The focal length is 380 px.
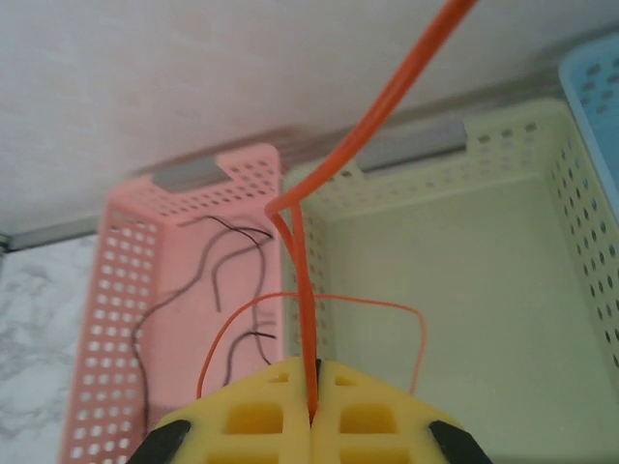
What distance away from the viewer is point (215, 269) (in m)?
0.41

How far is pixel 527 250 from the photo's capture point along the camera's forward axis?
0.960ft

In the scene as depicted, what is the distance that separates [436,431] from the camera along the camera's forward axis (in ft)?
0.20

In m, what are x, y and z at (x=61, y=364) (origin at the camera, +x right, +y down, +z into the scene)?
(-0.307, 0.161, 0.467)

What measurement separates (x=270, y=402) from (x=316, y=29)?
24.8 cm

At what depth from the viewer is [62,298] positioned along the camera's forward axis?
505 mm

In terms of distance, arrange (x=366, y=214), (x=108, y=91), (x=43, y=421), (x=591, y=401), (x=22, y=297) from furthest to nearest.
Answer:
(x=22, y=297)
(x=43, y=421)
(x=366, y=214)
(x=108, y=91)
(x=591, y=401)

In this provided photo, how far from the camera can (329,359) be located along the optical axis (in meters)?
0.32

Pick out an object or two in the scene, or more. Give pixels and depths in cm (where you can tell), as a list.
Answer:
- blue basket (595, 87): 25.7 cm
- orange cable (371, 121)
- pale green basket (580, 222): 24.8 cm

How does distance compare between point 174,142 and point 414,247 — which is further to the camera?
point 174,142

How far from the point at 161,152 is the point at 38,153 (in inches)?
4.88

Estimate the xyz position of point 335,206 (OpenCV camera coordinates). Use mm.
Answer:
(23, -26, 347)

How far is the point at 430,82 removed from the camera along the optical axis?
30.6cm

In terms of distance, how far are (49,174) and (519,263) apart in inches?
19.14

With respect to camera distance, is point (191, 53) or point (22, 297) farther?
point (22, 297)

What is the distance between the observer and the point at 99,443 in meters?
0.35

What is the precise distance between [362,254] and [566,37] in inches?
8.71

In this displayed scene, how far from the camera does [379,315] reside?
324 mm
